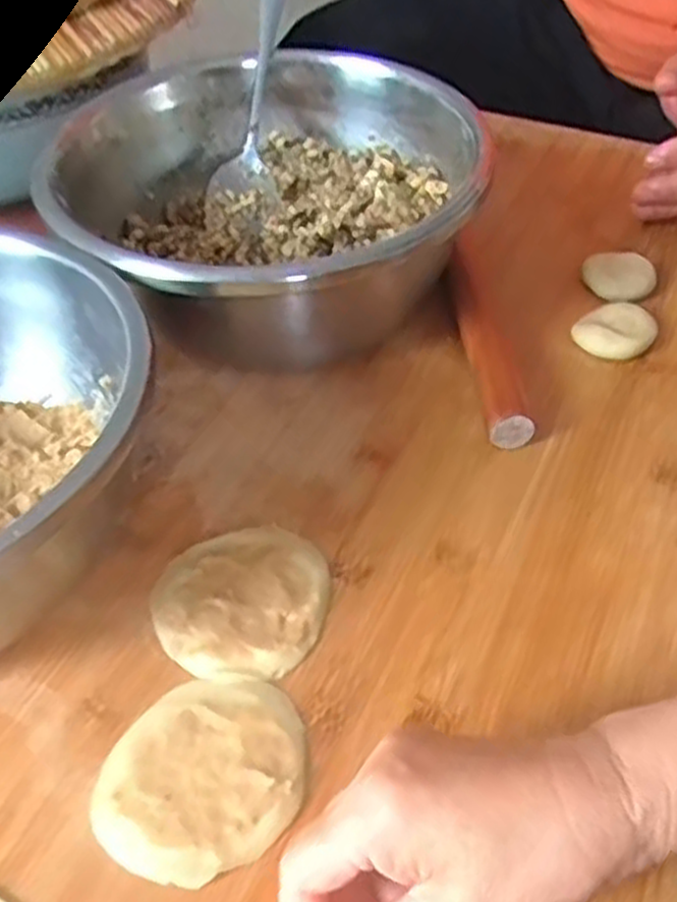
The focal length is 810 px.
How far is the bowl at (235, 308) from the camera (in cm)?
50.6
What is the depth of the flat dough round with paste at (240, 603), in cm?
37.7
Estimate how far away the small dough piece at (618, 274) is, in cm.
53.2
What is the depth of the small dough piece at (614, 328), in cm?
49.5
